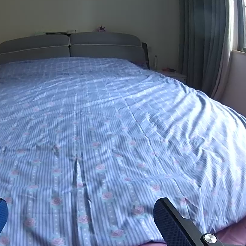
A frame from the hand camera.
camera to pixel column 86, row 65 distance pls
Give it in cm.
163.1 centimeters
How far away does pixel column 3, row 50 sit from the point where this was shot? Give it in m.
1.726 meters
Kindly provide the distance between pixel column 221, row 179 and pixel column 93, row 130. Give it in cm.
29.8 centimeters
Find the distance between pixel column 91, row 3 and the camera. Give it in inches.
80.8 inches
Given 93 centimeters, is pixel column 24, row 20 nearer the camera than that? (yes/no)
No
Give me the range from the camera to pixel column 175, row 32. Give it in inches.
97.2 inches
